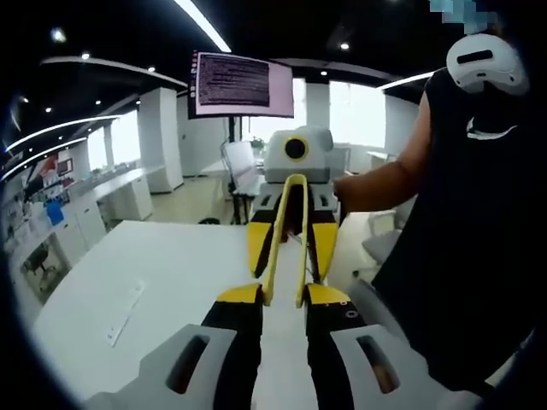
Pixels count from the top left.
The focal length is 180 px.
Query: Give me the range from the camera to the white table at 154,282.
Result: About 49 centimeters.
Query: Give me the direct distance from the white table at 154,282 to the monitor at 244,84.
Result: About 94 centimeters.
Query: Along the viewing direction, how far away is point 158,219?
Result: About 248 centimeters.
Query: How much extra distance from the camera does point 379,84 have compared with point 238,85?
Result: About 288 centimeters.
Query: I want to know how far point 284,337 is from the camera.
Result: About 36 centimeters.
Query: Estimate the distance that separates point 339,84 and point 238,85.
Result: About 448 centimeters.
